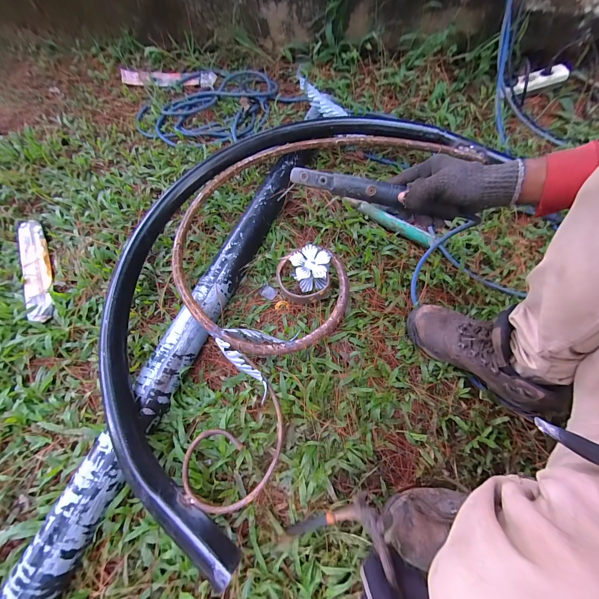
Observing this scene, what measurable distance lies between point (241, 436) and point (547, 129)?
1.167 m

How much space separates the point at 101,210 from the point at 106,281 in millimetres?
222

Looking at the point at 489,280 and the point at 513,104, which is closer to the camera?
the point at 489,280

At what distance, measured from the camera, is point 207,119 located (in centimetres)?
88.0

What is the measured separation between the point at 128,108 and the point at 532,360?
1.272 metres

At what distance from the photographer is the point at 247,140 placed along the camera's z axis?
2.258 feet

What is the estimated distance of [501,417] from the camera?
1.620 ft

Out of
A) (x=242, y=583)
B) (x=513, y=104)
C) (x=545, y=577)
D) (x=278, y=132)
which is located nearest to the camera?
(x=545, y=577)

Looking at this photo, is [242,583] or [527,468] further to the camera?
[527,468]

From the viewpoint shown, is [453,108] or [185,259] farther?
[453,108]

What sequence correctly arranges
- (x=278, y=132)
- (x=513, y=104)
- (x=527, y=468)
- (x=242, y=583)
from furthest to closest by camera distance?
(x=513, y=104) → (x=278, y=132) → (x=527, y=468) → (x=242, y=583)

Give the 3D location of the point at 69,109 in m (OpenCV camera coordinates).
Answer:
(-0.785, -0.649, 0.913)

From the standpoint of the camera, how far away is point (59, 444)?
19.39 inches

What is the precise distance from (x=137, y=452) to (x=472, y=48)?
1305 mm

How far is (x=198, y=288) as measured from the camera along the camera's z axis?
56.3 centimetres

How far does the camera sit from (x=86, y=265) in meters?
0.623

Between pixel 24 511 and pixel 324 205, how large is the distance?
82.6cm

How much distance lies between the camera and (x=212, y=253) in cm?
65.2

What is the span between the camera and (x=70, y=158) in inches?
30.97

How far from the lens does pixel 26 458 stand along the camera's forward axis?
47.5 cm

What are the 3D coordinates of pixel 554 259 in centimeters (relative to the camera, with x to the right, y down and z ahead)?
(29.4, -4.7, 30.8)

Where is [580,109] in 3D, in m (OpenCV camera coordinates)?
(0.845, -0.571, 0.805)

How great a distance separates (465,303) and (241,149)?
25.81 inches
